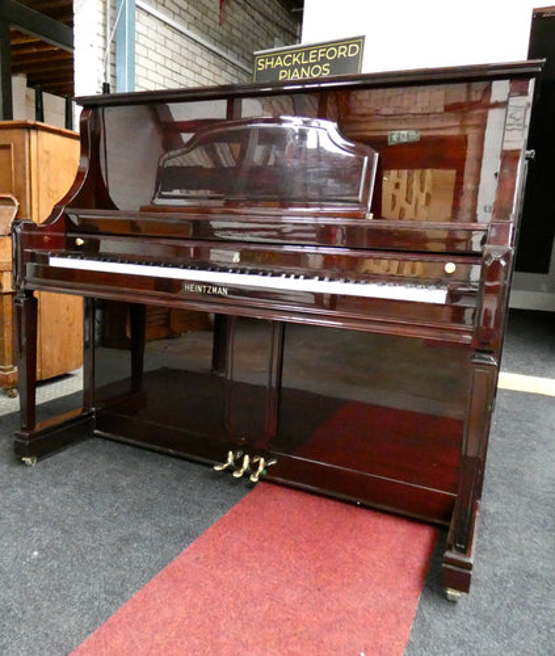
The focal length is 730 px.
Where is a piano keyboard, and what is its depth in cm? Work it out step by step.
Pixel: (261, 280)
Edges: (49, 260), (446, 295)
Size in pixels = sqrt((446 - 49)**2 + (295 - 260)**2) = 399 px
Actual size ~ 108.8 cm
Distance from the camera = focal length * actual size / size in pixels = 730 * 108.8 / 399 = 199.1 cm
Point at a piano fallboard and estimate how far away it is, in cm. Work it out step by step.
Pixel: (278, 286)
Edges: (26, 266), (475, 298)
Size in pixels = sqrt((475 - 26)**2 + (298 - 266)**2) = 450 px
Actual size ~ 125.7 cm
Distance from the camera = focal length * actual size / size in pixels = 730 * 125.7 / 450 = 203.9 cm
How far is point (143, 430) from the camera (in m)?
2.719
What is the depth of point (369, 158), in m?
2.163
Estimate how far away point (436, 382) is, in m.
2.189
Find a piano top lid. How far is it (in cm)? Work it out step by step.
Pixel: (327, 83)
Edges: (75, 99), (539, 67)
Size in pixels = sqrt((539 - 75)**2 + (99 - 67)**2) = 465 px
Actual size ~ 133.5 cm
Distance from the camera = focal length * actual size / size in pixels = 730 * 133.5 / 465 = 209.6 cm
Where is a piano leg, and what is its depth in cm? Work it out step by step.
Pixel: (470, 479)
Edges: (454, 600), (488, 356)
Size in pixels = sqrt((488 - 454)**2 + (600 - 356)**2) = 246 px
Actual size ~ 64.6 cm
Distance from the camera = focal length * actual size / size in pixels = 730 * 64.6 / 246 = 191.7 cm
